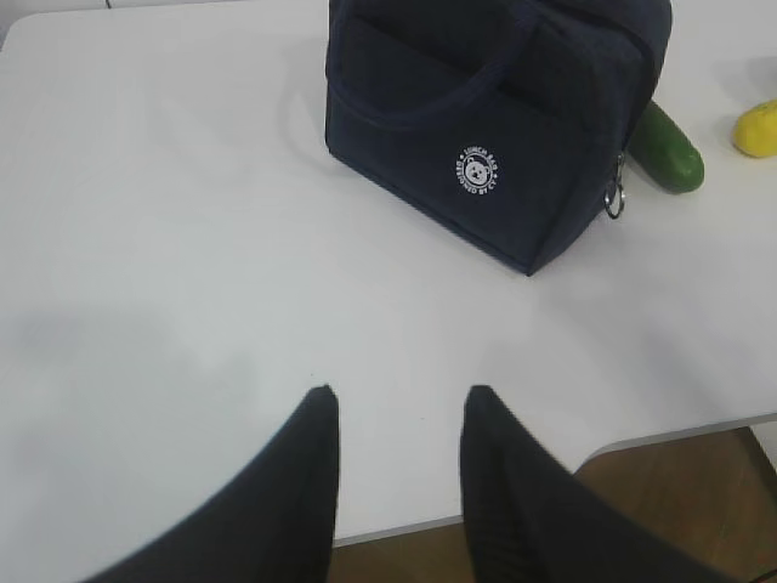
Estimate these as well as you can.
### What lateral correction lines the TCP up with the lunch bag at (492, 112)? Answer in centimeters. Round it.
6 centimeters to the right, roughly.

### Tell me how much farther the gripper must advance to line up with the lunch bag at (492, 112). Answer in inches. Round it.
11 inches or so.

